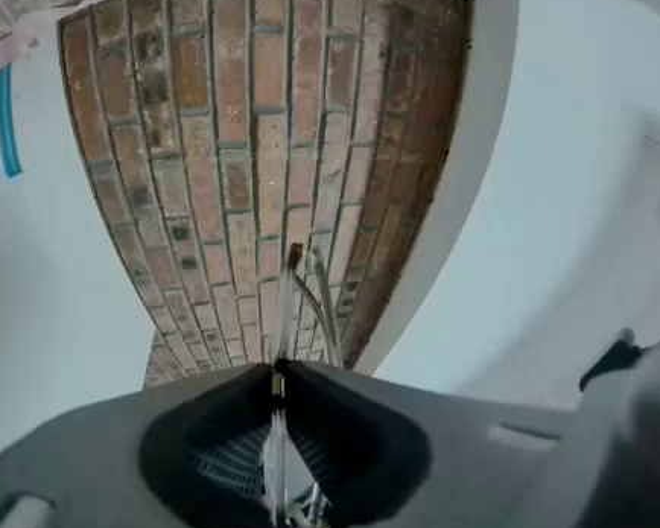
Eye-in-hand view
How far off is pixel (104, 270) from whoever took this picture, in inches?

11.8

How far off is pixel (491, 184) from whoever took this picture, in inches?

14.5

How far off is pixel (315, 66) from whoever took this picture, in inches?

11.5

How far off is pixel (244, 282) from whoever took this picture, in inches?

20.3

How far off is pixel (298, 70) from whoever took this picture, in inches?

11.3

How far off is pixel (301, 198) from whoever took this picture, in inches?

17.0

